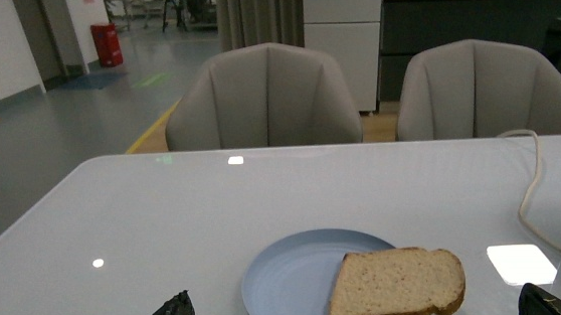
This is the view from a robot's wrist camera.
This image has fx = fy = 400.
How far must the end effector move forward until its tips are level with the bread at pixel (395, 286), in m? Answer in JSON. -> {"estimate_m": 0.24}
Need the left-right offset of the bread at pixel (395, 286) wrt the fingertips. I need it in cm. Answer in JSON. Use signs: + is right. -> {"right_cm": 8}
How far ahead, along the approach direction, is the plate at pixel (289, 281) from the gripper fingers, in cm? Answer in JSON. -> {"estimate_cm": 29}
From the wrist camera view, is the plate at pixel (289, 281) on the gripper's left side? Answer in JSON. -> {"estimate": true}
